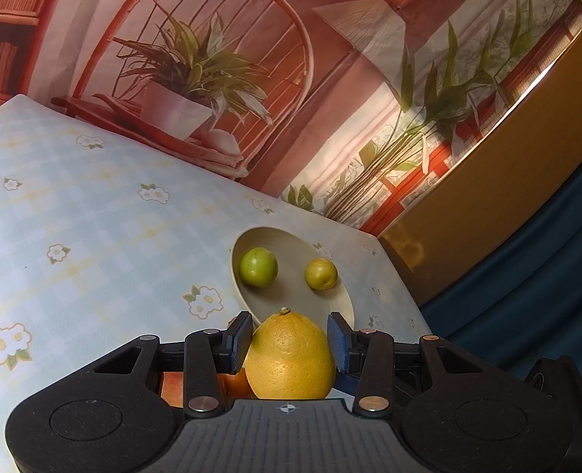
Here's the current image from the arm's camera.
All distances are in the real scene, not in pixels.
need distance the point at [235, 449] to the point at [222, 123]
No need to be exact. about 564 mm
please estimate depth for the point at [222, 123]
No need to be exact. about 527 mm
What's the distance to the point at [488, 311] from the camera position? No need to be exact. about 725 mm
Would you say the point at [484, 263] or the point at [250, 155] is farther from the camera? the point at [484, 263]
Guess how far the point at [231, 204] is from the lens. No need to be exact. about 448 mm
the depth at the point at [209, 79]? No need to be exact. about 454 mm
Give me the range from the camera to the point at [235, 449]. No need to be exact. about 44 mm
